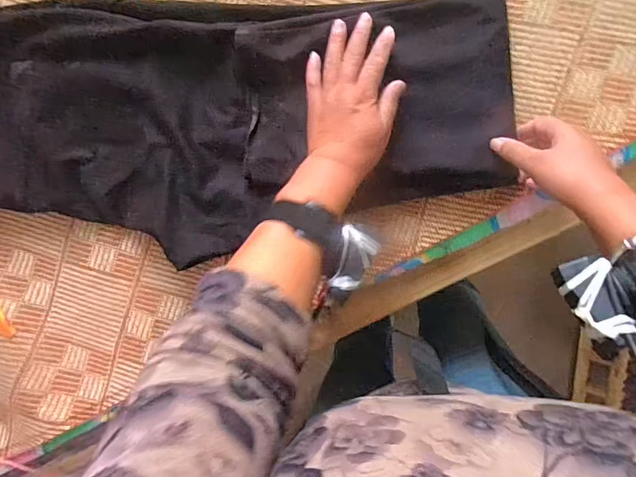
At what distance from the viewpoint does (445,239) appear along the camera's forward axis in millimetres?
468

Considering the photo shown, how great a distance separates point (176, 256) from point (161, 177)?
0.095m

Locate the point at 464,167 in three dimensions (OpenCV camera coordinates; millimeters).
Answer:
(165, -81, 449)

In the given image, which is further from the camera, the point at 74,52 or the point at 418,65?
the point at 74,52

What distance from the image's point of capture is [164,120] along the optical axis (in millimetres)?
484

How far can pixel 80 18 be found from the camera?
0.468m

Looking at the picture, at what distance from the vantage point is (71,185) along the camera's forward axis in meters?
0.519

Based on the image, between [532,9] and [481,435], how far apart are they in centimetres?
43.2

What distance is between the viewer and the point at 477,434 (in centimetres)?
22.2

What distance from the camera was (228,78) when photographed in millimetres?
457

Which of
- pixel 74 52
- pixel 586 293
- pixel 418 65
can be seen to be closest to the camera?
pixel 586 293

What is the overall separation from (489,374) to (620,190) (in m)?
0.316

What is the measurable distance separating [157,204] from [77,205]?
4.31 inches

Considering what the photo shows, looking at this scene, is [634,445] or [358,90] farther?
[358,90]

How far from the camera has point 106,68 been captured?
1.565 feet

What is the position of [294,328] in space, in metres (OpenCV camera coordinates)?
(-0.016, 0.063, 0.304)

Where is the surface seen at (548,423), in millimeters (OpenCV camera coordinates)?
(123, 97, 223)

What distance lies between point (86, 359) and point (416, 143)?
49.8 cm

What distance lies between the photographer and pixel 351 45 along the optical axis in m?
0.411

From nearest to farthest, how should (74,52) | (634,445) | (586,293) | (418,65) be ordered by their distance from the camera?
(634,445) → (586,293) → (418,65) → (74,52)

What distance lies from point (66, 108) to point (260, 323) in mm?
391

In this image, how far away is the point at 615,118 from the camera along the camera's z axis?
1.371 ft

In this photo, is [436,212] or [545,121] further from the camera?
[436,212]
